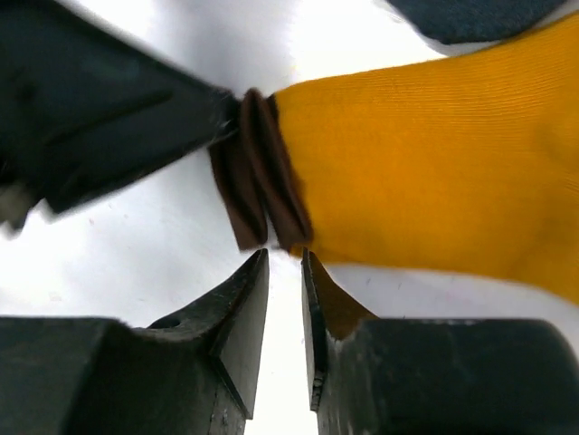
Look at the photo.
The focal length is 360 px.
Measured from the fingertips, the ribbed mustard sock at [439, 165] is 7.1 cm away.
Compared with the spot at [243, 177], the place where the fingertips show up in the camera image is lower.
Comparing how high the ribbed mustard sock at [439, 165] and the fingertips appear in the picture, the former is higher.
